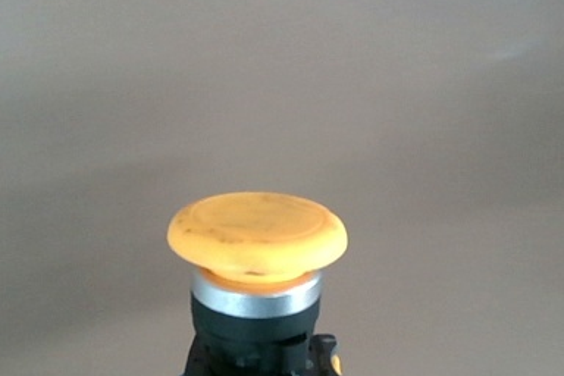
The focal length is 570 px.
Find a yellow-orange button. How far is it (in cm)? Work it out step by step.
Position in the image: (250, 237)
Opposite edges: (168, 239), (345, 239)
Size in pixels = 345 - 168 = 177 px
Physical size ~ 3.7 cm
Distance = focal length * physical size / size in pixels = 570 * 3.7 / 177 = 11.9 cm
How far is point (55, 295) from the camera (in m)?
0.315
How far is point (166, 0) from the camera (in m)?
0.268
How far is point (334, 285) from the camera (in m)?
0.332
